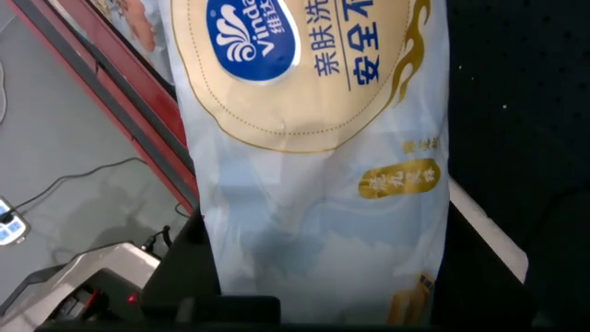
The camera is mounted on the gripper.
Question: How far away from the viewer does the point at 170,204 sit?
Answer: 1212 millimetres.

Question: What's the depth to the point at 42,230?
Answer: 1186 millimetres.

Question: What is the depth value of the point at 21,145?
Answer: 1249 millimetres.

